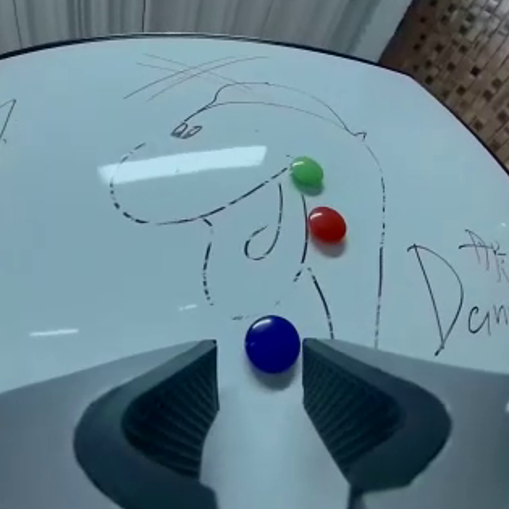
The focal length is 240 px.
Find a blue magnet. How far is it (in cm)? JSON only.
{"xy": [272, 344], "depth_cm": 11.2}
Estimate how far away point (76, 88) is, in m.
0.217
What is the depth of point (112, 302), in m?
0.117
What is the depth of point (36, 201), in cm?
13.8
